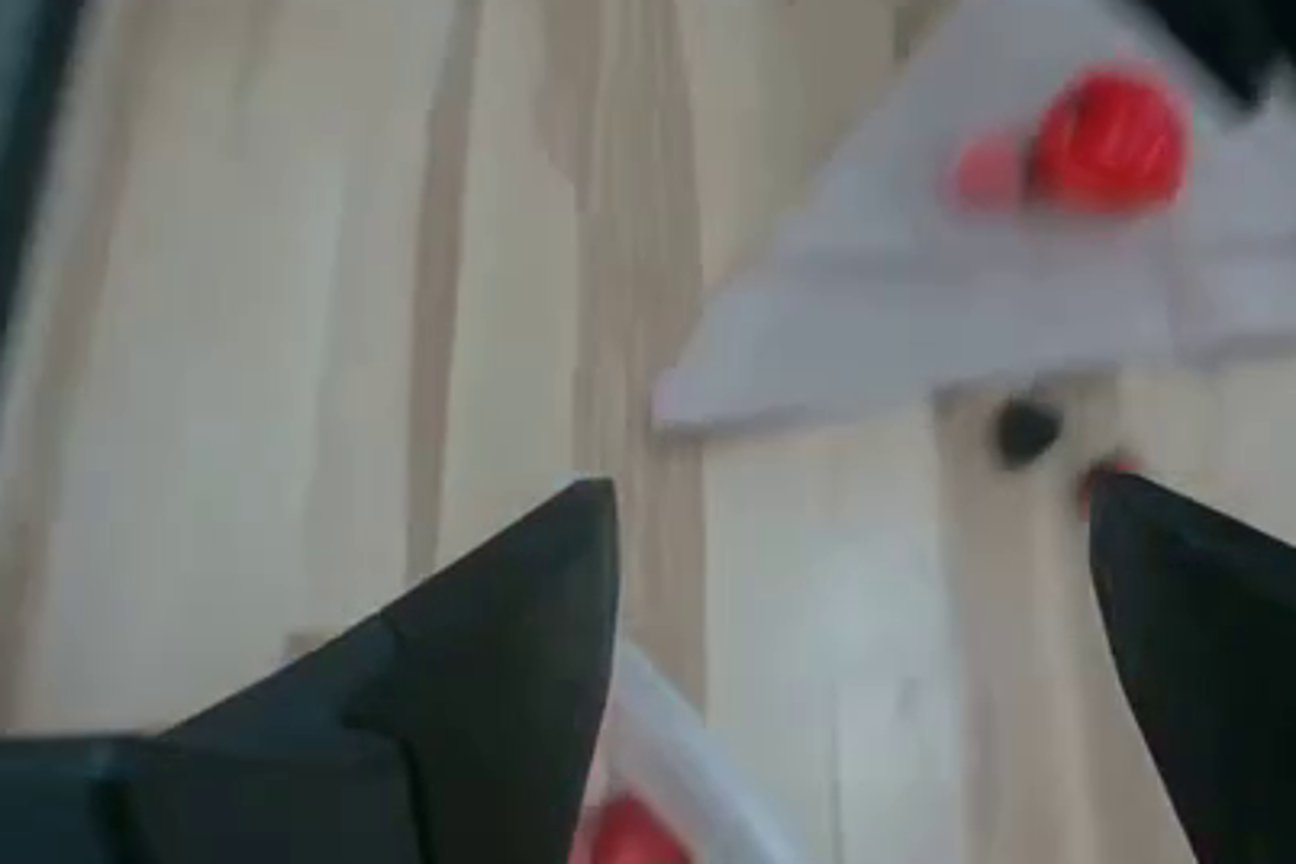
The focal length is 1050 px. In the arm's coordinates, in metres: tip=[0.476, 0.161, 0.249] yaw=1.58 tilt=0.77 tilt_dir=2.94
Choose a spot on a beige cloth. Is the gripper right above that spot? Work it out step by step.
Beige cloth: pixel (907, 298)
Where the gripper would land: (636, 685)
Error right in the image ≈ 0.100 m
Error up in the image ≈ 0.147 m
Image right, in the arm's axes = (cos(yaw), sin(yaw)) = (cos(1.58), sin(1.58)) = (-0.009, 1.000)
Image up, in the arm's axes = (-sin(yaw), cos(yaw)) = (-1.000, -0.009)
Move = error right × image right + error up × image up = 0.100 × (-0.009, 1.000) + 0.147 × (-1.000, -0.009) = (-0.148, 0.099) m
Goal = tip + move = (0.476, 0.161) + (-0.148, 0.099) = (0.328, 0.260) m
Length of the move = √((-0.148)² + 0.099²) = 0.178 m
Lined up (within 0.02 m)? 0.178 ≥ 0.02, so no
